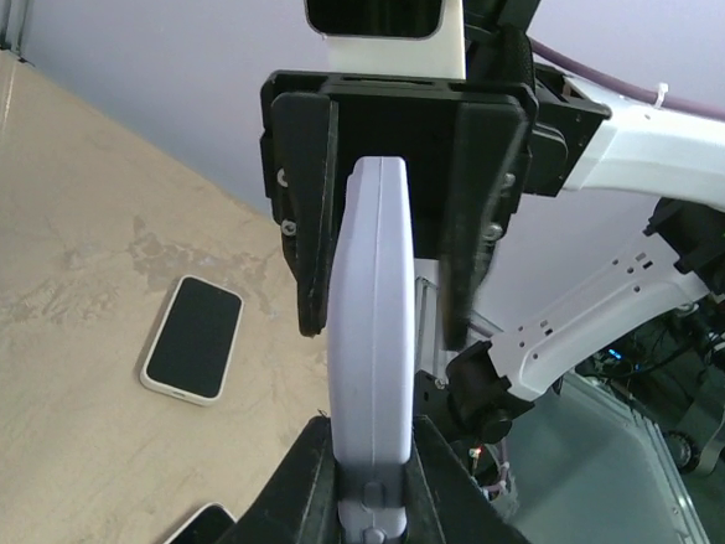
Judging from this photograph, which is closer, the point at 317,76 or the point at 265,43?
the point at 317,76

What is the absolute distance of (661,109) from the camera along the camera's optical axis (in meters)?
0.307

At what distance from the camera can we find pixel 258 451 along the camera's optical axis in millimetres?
452

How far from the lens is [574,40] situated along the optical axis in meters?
0.620

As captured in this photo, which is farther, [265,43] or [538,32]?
[265,43]

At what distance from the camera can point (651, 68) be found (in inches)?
24.69

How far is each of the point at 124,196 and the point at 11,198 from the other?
119 mm

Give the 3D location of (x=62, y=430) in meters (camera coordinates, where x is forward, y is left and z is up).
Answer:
(0.373, 0.233, -0.123)

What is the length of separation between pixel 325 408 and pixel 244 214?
31.3 cm

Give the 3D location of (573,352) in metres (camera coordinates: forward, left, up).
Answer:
(0.459, -0.201, -0.077)

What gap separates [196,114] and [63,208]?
0.278 metres

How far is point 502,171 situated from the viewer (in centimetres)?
14.2

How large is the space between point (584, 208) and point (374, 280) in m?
0.764

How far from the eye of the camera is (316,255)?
128 mm

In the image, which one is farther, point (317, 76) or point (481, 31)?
point (481, 31)

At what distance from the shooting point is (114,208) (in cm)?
56.6

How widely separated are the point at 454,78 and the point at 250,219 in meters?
0.554

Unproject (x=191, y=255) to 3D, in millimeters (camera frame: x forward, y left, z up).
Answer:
(583, 206, 19)

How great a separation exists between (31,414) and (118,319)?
0.390ft

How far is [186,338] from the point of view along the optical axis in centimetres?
48.2

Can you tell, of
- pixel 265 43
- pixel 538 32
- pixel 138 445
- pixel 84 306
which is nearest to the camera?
pixel 138 445

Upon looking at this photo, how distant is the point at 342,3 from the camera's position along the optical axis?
0.153m

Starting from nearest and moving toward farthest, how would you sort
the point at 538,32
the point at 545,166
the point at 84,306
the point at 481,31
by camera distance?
the point at 481,31, the point at 545,166, the point at 84,306, the point at 538,32
